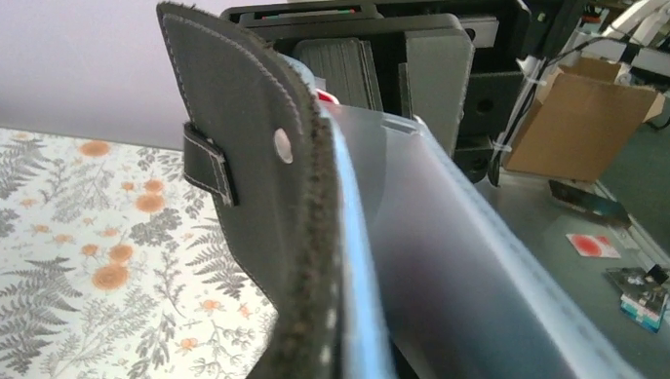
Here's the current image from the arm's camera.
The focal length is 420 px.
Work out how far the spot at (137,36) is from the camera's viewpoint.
about 27.7 inches
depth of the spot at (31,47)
about 27.5 inches
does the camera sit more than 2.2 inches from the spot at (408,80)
yes
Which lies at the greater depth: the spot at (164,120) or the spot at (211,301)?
the spot at (164,120)
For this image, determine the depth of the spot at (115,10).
about 26.6 inches
